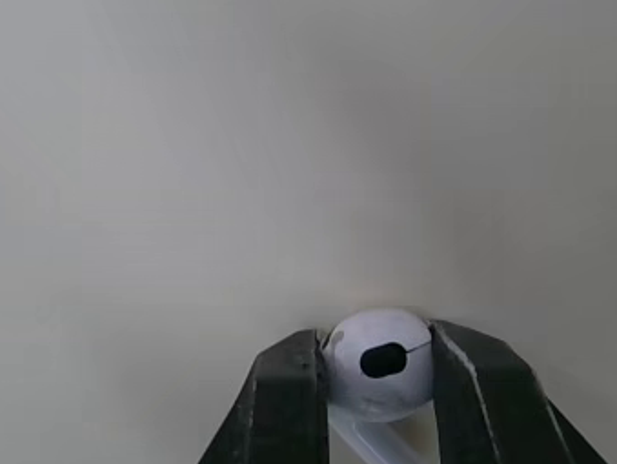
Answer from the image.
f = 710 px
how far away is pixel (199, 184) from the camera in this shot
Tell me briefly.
4.1 inches or so.
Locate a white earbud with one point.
(375, 357)
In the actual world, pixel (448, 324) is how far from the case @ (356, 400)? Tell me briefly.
I can't tell, because I don't see any case.
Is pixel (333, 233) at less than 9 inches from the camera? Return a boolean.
true
